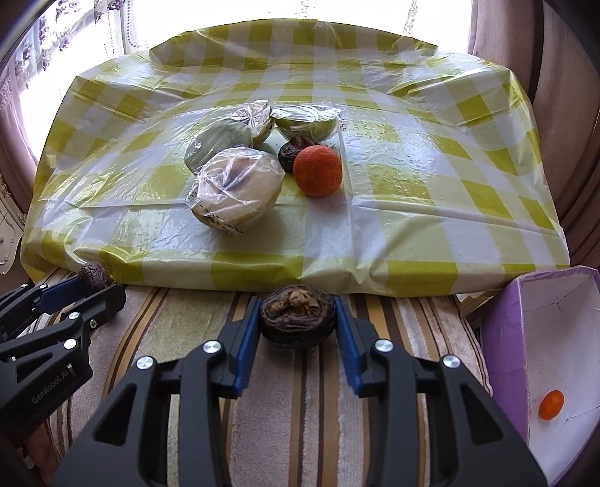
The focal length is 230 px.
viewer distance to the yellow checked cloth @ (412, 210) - 16.8 cm
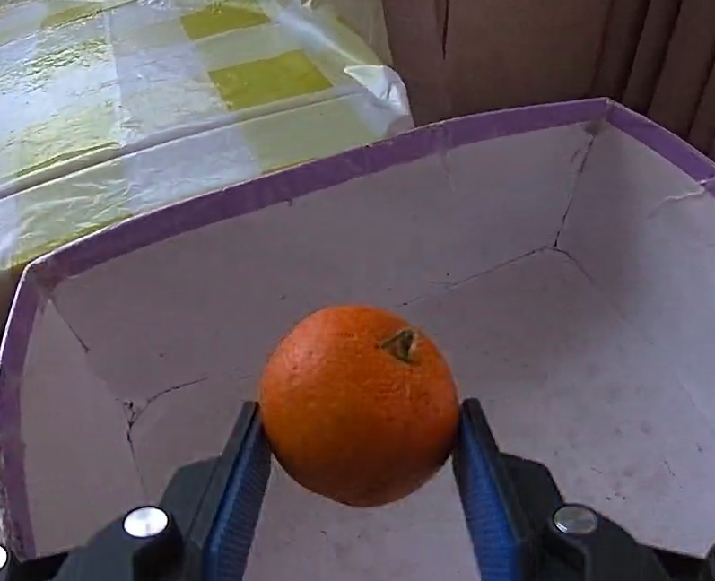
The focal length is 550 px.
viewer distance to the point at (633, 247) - 29.4 cm
